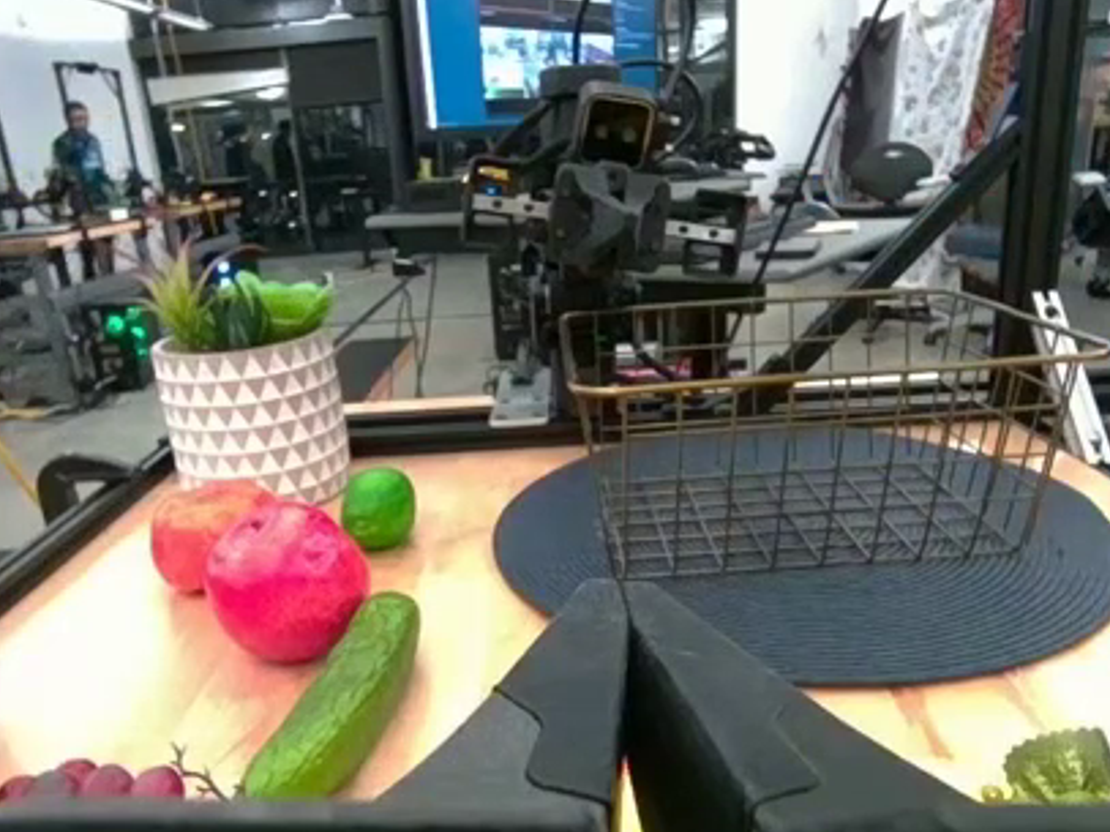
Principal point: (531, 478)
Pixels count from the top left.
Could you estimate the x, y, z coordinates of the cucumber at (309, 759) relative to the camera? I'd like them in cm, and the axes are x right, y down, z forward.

(-8.4, 10.7, 33.5)

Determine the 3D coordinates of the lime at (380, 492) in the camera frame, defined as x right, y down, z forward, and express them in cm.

(-9.6, 0.9, 56.8)

